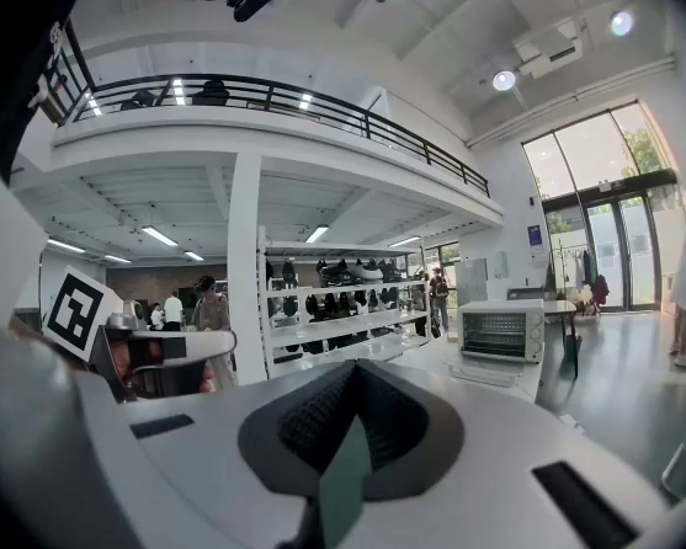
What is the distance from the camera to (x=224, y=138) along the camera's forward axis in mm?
1344

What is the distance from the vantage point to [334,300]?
2.430 metres

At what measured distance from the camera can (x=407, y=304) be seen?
2.504 m

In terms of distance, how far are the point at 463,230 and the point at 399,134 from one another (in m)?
3.358

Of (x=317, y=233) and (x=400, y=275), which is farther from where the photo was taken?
(x=317, y=233)

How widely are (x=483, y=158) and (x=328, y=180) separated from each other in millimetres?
4552

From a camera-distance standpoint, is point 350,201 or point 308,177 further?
point 350,201

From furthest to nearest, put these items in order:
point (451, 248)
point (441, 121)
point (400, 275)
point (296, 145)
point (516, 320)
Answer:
point (451, 248) > point (441, 121) > point (400, 275) > point (296, 145) > point (516, 320)

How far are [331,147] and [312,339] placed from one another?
1.985m

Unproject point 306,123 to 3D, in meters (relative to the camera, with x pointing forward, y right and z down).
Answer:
(1.584, -0.404, -1.533)

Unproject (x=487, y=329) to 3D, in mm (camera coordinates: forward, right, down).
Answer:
(768, 724, 283)

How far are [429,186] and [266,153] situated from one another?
2.199 metres

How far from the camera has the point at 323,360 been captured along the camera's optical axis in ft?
7.108

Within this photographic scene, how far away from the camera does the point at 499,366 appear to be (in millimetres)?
637

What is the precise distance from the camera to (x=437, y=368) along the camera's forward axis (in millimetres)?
779

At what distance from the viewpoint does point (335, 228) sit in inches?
166.83

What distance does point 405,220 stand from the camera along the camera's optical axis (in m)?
4.335

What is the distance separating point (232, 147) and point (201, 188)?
1.519m

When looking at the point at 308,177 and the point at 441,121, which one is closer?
the point at 308,177

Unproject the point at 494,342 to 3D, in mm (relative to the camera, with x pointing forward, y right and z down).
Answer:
(739, 758, 353)

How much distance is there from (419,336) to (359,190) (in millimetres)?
2367

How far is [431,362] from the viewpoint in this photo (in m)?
0.860

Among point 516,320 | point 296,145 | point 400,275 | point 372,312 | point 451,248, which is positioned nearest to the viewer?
point 516,320
